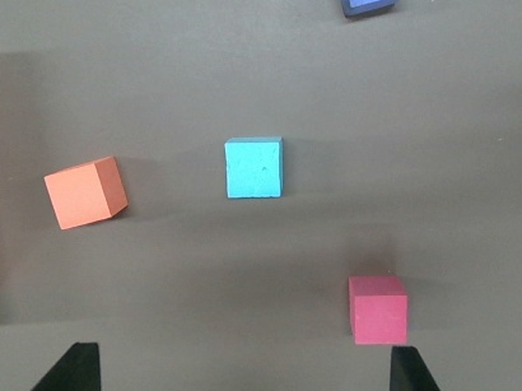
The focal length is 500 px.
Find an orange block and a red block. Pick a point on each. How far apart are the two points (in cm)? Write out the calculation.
Orange block: pixel (87, 192), depth ≈ 53.4 cm
Red block: pixel (378, 298), depth ≈ 54.9 cm
Gap in the image plane ≈ 34.0 cm
Depth gap = 54.9 − 53.4 = 1.5 cm
Distance = √(gap in the image plane² + depth gap²) = √(34.0² + 1.5²) = 34.0 cm
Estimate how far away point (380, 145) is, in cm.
57.9
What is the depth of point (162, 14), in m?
0.56
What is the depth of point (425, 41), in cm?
55.9
